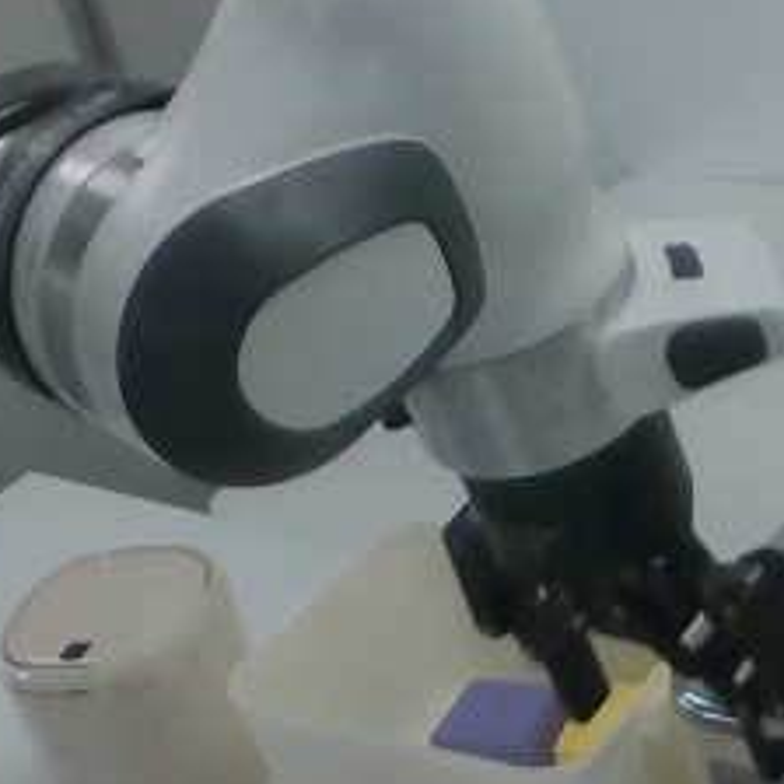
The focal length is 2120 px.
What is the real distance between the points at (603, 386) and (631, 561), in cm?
7.3
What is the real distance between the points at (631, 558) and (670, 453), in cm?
3.8
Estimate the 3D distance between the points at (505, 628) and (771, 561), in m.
0.137
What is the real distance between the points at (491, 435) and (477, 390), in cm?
1.9
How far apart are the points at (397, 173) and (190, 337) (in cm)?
7.4
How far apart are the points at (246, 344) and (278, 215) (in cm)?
3.6
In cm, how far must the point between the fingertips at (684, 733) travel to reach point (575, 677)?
4.8
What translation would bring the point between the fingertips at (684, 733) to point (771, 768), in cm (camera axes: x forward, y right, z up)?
-3.9, 3.0, -1.0
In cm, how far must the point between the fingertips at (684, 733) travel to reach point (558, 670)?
5.4
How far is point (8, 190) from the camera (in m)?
0.621
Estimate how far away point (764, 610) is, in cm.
71.6
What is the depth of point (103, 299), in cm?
57.5
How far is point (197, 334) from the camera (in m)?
0.567
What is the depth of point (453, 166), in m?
0.605
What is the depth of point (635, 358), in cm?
66.4
